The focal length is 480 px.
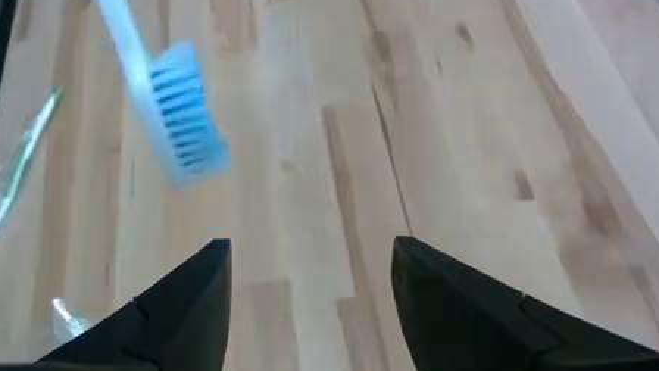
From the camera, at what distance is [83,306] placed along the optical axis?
345 mm

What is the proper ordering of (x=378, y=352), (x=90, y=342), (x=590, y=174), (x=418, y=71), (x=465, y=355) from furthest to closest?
1. (x=418, y=71)
2. (x=590, y=174)
3. (x=378, y=352)
4. (x=465, y=355)
5. (x=90, y=342)

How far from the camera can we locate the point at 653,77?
1.223 ft

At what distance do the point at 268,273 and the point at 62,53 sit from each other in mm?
327

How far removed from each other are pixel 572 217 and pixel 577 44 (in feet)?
0.476

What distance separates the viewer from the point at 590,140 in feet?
1.172

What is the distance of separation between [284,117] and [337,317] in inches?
6.59

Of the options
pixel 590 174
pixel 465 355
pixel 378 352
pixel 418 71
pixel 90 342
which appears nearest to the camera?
pixel 90 342

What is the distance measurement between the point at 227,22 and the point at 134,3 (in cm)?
11.4

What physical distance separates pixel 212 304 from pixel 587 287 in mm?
298

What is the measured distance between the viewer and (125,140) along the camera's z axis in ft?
1.333

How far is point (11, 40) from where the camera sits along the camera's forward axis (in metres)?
0.482

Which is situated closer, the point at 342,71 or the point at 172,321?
the point at 172,321

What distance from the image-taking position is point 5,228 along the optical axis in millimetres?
382

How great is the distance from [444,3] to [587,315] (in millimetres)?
269

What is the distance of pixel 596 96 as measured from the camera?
371mm

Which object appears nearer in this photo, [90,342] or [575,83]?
[90,342]

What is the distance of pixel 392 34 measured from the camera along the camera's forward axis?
41.9 cm

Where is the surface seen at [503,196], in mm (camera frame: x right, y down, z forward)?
(119, 8, 347)

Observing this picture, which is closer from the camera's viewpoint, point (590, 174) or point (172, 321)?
point (172, 321)

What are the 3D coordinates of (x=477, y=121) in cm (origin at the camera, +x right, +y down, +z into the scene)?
(10.9, -4.8, 37.4)

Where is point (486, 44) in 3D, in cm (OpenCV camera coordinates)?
(12.5, -11.4, 40.2)

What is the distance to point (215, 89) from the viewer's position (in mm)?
418
